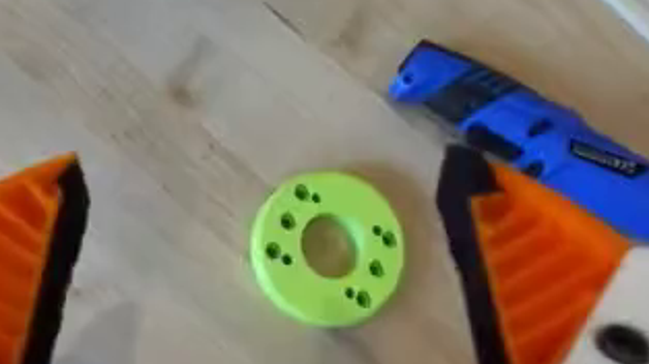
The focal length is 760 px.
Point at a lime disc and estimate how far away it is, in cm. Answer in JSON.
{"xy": [327, 247], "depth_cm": 44.0}
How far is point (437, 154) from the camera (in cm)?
47.9
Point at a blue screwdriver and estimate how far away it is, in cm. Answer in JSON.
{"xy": [548, 145], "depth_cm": 45.1}
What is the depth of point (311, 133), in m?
0.47
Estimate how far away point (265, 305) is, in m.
0.43
